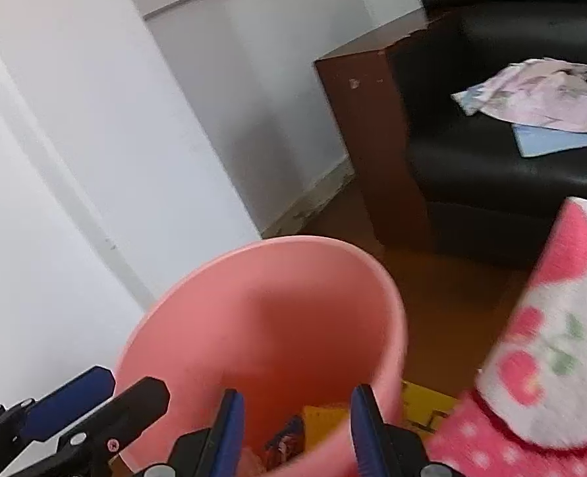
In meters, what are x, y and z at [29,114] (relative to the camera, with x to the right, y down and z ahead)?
(-0.461, -0.237, 0.584)

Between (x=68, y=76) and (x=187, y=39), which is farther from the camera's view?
(x=187, y=39)

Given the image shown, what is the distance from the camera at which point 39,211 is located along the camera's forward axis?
2.359 ft

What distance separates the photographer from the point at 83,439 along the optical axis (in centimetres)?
11.5

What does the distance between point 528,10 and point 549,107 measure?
0.44 meters

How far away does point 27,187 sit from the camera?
69.5 centimetres

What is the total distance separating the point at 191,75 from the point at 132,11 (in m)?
0.37

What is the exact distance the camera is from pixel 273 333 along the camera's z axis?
38.3cm

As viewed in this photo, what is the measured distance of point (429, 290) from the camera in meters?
0.92

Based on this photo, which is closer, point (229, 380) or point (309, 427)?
point (309, 427)

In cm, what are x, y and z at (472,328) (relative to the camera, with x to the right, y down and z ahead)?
(38.1, 18.2, 78.8)

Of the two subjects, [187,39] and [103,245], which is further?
[187,39]

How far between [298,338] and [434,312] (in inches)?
22.78

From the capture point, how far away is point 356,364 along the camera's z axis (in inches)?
14.70

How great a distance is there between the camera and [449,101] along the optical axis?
832 millimetres

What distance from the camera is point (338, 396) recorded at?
415 mm

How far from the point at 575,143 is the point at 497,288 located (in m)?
0.39

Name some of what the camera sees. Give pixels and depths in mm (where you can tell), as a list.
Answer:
- bin [229, 309]: 368 mm
- net [325, 418]
